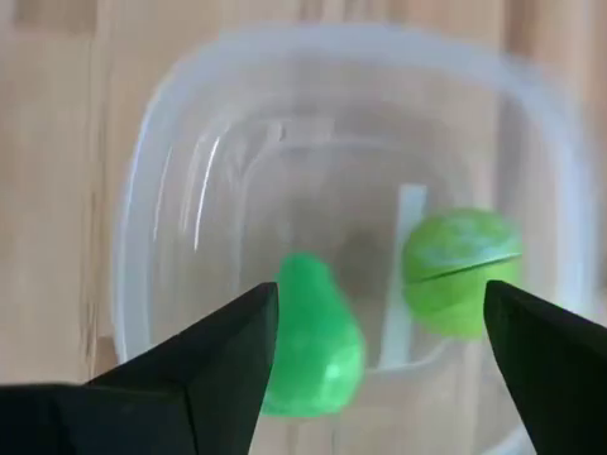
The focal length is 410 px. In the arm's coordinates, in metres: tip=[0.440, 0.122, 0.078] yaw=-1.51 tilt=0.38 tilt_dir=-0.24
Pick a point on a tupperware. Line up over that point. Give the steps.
Tupperware: pixel (163, 151)
Spot straight below the gripper: (348, 269)
Error right in the image: about -0.082 m
Error up in the image: about 0.052 m
Image right, in the arm's axes = (cos(yaw), sin(yaw)) = (cos(-1.51), sin(-1.51)) = (0.061, -0.998)
Image up, in the arm's axes = (-sin(yaw), cos(yaw)) = (0.998, 0.061)
Move = error right * image right + error up * image up = -0.082 * (0.061, -0.998) + 0.052 * (0.998, 0.061) = (0.047, 0.085) m
Target = tip + move = (0.440, 0.122) + (0.047, 0.085) = (0.487, 0.207) m
Length of the move = sqrt(0.047^2 + 0.085^2) = 0.097 m
Lined up before the move (within 0.02 m)? 0.097 >= 0.02, so no
